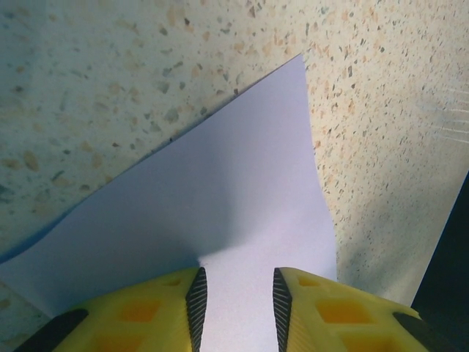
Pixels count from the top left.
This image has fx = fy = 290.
Query: how do i move the hand so it points straight at the paper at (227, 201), left/right and up/down
Measure in centimeters. Answer in a sentence.
Result: In the plane normal to the approach direction, the tool must move to align with the paper by 0.4 centimetres to the left and 2.4 centimetres up.
Query: What's the forward offset of the paper from the fingertips along the tool axis in centimeters? Answer in a sentence.
Result: The forward distance from the fingertips along the gripper's axis to the paper is 1.0 centimetres.
